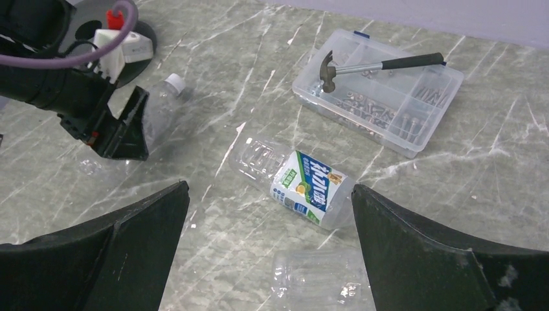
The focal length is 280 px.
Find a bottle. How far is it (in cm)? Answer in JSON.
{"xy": [309, 187], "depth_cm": 32.2}
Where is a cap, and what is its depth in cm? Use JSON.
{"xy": [174, 79], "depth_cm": 50.8}
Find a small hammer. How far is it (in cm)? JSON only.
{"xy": [426, 59], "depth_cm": 38.4}
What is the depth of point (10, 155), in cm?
50.6
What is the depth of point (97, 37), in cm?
34.5
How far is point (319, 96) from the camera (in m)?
0.405
